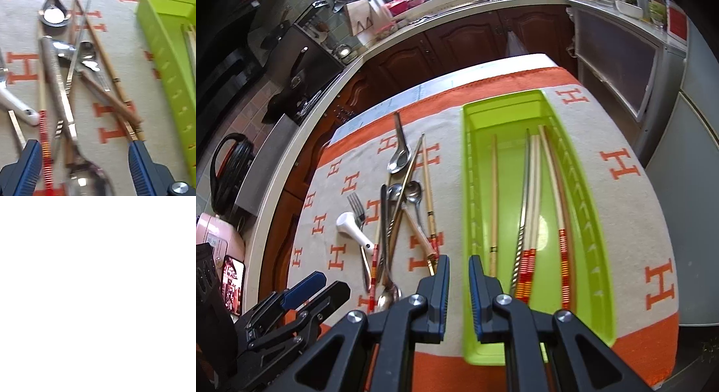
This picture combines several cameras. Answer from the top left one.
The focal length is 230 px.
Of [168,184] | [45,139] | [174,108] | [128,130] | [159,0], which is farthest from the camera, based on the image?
[159,0]

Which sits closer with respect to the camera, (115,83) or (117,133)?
(117,133)

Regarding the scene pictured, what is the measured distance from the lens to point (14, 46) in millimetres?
253

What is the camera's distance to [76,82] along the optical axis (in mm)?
248

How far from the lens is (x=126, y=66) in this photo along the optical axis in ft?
0.900

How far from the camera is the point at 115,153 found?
21.8cm

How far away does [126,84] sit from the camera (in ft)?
0.859

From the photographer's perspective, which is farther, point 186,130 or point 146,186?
point 186,130

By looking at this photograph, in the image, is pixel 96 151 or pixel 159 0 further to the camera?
pixel 159 0

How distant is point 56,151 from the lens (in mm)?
205

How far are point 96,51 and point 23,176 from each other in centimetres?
20.4

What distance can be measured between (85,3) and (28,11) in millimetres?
88

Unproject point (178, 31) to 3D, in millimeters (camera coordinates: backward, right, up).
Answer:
(-331, 128, 103)

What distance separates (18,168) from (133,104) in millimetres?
176

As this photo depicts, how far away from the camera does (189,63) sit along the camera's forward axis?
0.985 ft

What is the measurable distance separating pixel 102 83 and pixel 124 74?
33 millimetres

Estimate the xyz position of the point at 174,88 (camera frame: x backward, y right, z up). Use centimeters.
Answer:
(-24.6, 8.7, 1.0)

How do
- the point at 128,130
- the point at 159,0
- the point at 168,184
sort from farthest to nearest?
1. the point at 159,0
2. the point at 128,130
3. the point at 168,184

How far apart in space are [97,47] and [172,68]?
9.5 cm

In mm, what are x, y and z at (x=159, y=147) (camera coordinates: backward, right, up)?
(-231, 66, -53)

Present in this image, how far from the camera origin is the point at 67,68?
25.4 cm

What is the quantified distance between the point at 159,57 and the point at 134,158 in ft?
0.634

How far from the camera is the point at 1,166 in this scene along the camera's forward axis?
0.187 m
